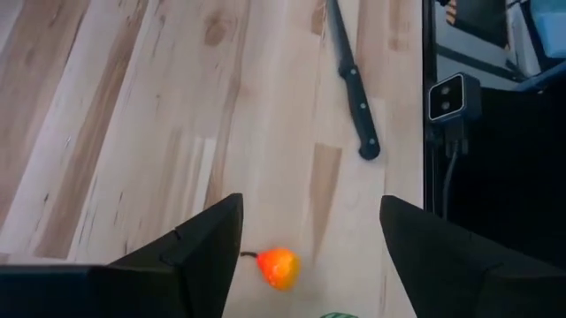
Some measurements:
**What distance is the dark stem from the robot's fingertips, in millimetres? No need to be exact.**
Around 155 millimeters

